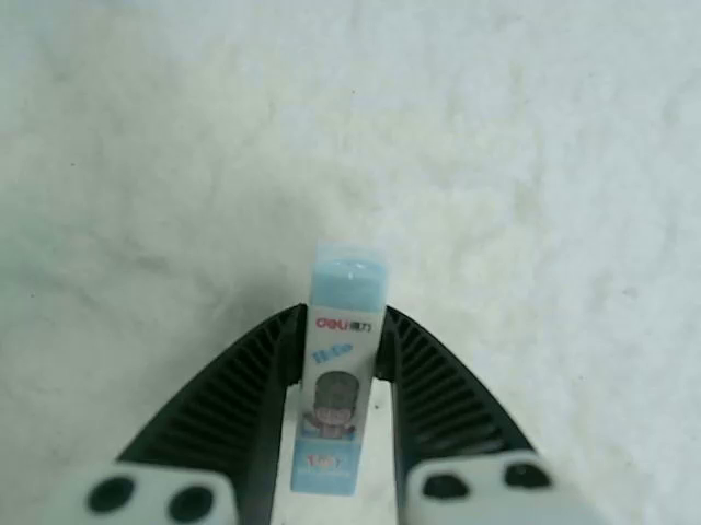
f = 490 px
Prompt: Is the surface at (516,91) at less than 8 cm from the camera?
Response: no

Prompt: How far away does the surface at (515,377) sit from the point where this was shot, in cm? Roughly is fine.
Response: Depth: 15 cm.

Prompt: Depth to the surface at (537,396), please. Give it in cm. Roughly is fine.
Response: I'd estimate 15 cm.

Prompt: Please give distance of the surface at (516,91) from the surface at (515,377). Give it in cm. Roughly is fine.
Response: ~9 cm

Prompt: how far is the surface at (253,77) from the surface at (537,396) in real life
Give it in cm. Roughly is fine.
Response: Just about 13 cm.

